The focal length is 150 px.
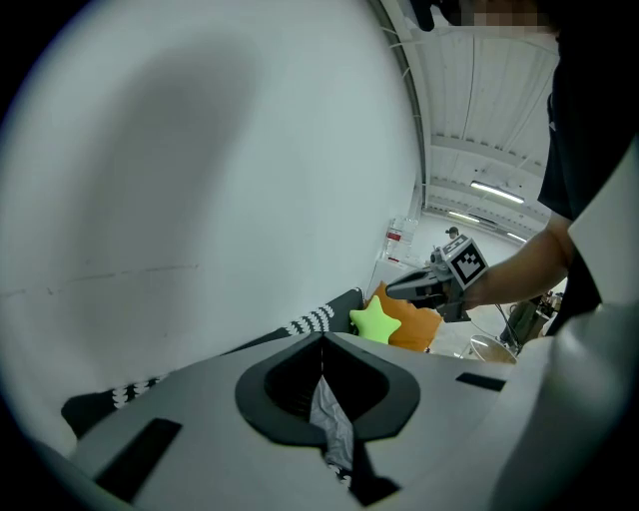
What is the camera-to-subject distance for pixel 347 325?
0.96 m

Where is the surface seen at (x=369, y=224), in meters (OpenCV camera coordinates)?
(0.373, -0.243, 1.030)

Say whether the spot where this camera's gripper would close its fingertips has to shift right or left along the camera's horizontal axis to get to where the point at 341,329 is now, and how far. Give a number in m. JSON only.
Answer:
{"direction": "right", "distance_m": 0.144}

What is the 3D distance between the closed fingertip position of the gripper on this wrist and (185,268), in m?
0.34

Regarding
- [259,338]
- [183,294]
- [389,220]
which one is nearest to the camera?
[183,294]

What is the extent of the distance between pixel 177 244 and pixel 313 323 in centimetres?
62.4

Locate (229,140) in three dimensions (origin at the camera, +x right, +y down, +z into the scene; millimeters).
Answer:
(-193, -257, 250)

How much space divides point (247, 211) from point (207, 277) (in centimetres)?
19.0

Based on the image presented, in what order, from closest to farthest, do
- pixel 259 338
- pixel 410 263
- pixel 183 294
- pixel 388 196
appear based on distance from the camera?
pixel 183 294, pixel 259 338, pixel 388 196, pixel 410 263

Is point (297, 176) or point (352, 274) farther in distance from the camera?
point (352, 274)

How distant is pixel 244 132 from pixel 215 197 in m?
0.17

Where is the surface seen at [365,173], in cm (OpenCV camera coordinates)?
(27.5, -48.5, 77.1)

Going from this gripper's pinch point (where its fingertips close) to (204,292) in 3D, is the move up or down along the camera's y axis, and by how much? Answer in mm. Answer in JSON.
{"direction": "down", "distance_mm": 32}

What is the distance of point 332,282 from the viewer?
2.758ft

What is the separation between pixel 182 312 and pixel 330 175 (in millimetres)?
651

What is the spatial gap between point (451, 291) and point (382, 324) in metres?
0.77

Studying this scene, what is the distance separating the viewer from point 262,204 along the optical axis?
1.222ft

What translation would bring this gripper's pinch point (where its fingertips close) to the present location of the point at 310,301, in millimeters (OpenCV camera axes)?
(-45, 158, 595)

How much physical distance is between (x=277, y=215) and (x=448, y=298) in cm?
45.5

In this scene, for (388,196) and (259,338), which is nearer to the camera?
(259,338)

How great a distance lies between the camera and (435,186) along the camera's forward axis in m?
3.58

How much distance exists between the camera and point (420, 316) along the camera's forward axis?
0.88 m

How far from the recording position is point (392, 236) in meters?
1.45

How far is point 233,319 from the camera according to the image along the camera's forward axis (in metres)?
0.40

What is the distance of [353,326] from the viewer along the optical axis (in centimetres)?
97.5

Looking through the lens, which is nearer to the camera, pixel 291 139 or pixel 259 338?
pixel 291 139

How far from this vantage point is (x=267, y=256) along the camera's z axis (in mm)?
438
